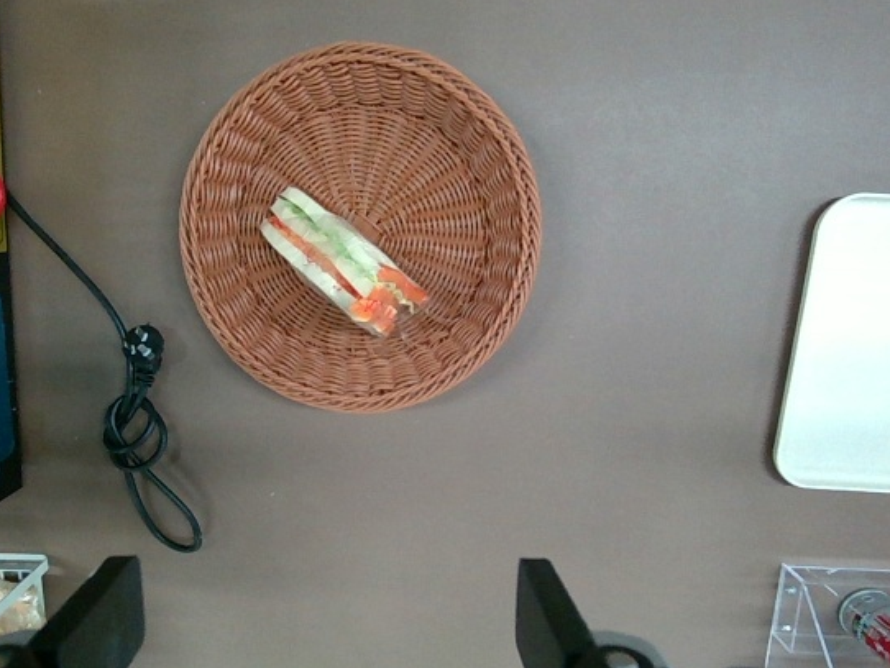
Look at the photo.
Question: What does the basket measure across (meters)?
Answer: Somewhere near 0.291 m.

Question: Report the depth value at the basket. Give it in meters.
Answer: I'd estimate 0.521 m.

